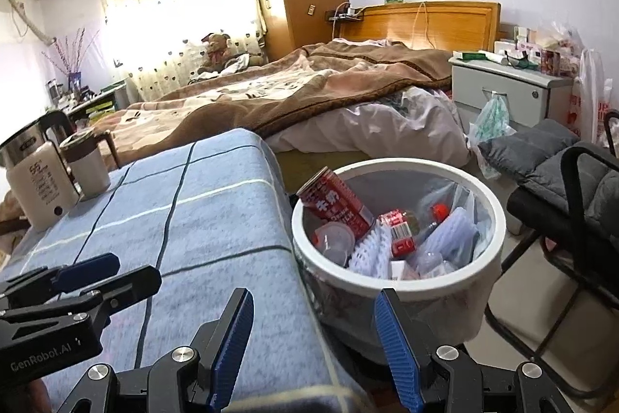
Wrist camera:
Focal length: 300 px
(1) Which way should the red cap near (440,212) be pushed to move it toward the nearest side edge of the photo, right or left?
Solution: Right.
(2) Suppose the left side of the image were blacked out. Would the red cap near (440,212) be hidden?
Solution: No.
